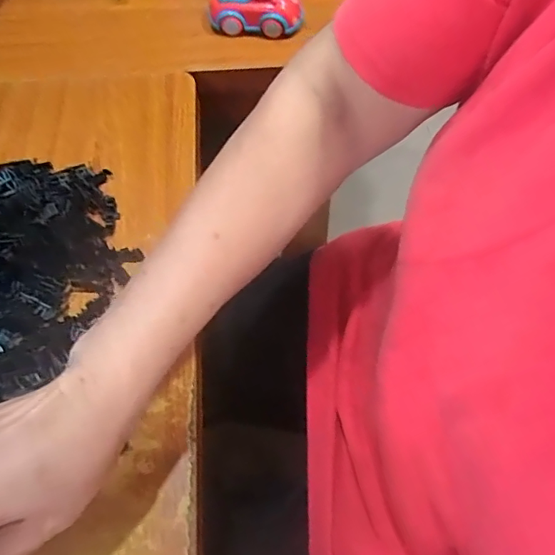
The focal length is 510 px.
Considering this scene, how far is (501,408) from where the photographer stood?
220 millimetres

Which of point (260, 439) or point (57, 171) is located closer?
point (57, 171)

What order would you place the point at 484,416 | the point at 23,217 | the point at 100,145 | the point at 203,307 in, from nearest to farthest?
the point at 484,416, the point at 203,307, the point at 23,217, the point at 100,145

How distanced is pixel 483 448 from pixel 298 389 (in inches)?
12.30

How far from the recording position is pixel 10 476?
25.8cm

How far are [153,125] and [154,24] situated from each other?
0.473 feet

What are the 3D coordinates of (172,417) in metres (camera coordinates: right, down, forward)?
(-0.071, 0.097, 0.365)

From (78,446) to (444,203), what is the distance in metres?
0.220

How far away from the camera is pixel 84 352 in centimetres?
29.0

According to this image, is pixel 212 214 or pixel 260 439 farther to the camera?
pixel 260 439

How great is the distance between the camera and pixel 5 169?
0.453 meters

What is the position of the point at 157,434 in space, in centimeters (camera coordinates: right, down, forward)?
(-8.1, 10.7, 36.0)

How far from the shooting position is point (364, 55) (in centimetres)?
26.5

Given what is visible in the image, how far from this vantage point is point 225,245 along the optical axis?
30.5cm

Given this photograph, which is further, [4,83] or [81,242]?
[4,83]

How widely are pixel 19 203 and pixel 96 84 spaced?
0.181m

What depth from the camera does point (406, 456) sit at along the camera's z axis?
310 millimetres

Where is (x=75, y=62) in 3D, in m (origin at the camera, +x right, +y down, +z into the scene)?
(-0.208, -0.225, 0.548)

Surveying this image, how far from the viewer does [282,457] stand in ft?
1.685

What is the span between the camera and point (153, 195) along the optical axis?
0.459 metres

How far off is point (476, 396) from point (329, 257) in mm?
280

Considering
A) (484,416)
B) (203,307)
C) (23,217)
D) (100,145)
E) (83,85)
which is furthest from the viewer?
(83,85)

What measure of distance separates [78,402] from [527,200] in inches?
9.38
